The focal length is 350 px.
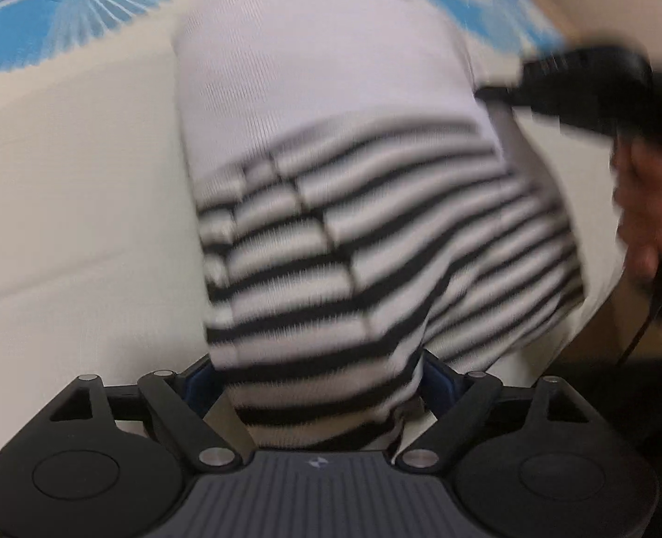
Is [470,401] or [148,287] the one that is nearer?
[470,401]

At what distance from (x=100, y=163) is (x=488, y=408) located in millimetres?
210

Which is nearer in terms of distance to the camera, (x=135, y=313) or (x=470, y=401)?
(x=470, y=401)

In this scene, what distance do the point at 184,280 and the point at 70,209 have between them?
77 millimetres

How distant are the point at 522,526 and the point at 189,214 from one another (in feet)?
0.587

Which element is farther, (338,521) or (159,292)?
(159,292)

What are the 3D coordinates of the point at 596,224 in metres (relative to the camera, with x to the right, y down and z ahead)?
(0.361, -0.062, 0.365)

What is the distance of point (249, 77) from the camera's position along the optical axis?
0.140 m

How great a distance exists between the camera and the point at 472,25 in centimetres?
40.9

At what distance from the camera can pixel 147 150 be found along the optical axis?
0.168m

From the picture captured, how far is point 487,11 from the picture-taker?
18.33 inches

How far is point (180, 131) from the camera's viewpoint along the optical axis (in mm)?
180

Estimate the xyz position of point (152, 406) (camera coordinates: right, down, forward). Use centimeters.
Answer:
(-4.5, 3.5, 7.4)

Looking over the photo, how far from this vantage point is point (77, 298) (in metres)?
0.136

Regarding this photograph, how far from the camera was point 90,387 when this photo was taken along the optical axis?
0.252 ft

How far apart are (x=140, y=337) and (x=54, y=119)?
5.97 inches

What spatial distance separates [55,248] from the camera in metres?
0.135

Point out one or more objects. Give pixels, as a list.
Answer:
- small garment (331,185)
